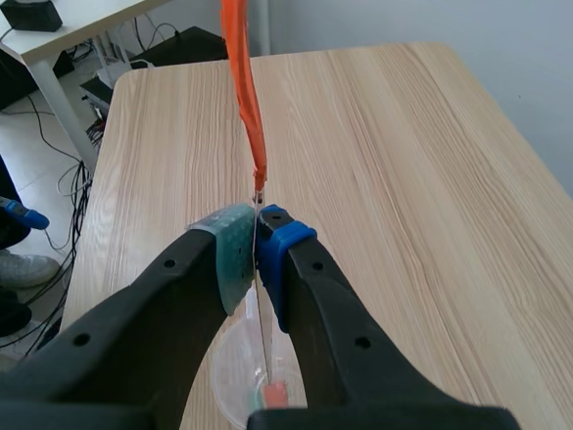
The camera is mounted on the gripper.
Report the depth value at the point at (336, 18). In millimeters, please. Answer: 1130 mm.
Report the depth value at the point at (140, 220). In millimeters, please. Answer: 464 mm.
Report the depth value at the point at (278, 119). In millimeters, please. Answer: 573 mm.
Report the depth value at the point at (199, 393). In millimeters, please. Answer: 347 mm.
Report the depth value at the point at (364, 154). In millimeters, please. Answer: 526 mm.
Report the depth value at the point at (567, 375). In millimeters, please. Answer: 346 mm.
